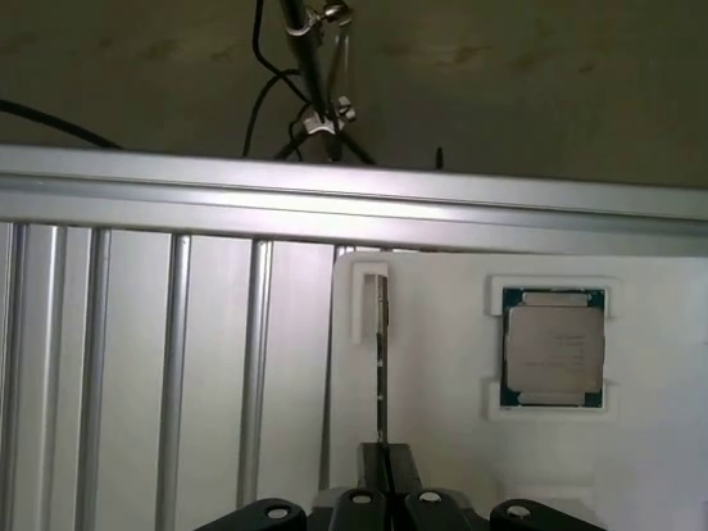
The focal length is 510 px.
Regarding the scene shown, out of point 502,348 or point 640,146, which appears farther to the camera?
point 640,146

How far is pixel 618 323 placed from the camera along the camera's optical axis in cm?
23.4

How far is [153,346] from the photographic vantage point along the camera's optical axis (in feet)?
0.797

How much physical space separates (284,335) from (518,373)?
4.30 inches

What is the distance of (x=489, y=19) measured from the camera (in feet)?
3.611

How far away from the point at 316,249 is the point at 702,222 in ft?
0.612

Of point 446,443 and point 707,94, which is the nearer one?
point 446,443

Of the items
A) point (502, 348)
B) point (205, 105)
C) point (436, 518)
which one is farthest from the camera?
point (205, 105)

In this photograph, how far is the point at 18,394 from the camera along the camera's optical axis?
0.244 metres

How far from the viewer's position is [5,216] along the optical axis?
244 mm

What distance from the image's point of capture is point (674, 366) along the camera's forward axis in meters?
0.234

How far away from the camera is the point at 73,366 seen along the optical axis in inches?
9.57

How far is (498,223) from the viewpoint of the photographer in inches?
9.63

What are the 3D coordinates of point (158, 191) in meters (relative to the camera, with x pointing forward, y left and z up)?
(0.246, 0.096, 0.036)

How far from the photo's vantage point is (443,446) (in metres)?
0.235

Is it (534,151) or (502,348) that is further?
(534,151)

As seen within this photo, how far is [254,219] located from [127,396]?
0.106 m

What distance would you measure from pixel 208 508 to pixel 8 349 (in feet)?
0.412

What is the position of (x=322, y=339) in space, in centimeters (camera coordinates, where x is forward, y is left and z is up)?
(24.3, 1.5, -3.5)

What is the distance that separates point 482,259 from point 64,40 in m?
1.203

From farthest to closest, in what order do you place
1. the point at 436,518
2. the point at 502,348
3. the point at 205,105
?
1. the point at 205,105
2. the point at 502,348
3. the point at 436,518

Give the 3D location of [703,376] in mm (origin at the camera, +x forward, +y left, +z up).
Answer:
(234, -163, -52)

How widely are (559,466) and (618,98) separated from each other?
3.563 ft
